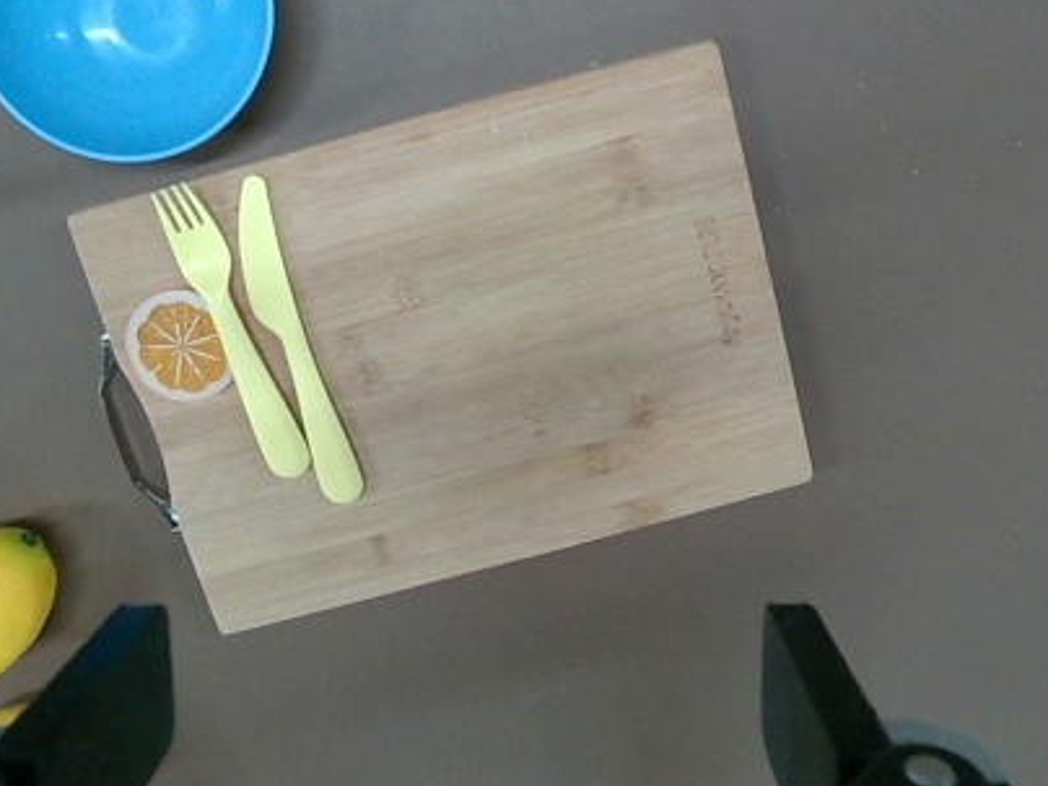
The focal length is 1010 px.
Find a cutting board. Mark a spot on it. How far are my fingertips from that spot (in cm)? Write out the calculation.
Where the fingertips would meet: pixel (469, 627), depth: about 16.4 cm
Cutting board: pixel (476, 343), depth: about 50.8 cm
Ahead = object depth - fingertip depth = 50.8 - 16.4 = 34.4 cm
Right of the fingertips: about -1.8 cm
Down from the fingertips: about -1.4 cm
Distance = sqrt(ahead^2 + right^2 + down^2) = sqrt(34.4^2 + (-1.8)^2 + (-1.4)^2) = 34.5 cm
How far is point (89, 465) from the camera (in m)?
0.53
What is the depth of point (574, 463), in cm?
52.3
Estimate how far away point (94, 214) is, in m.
0.49
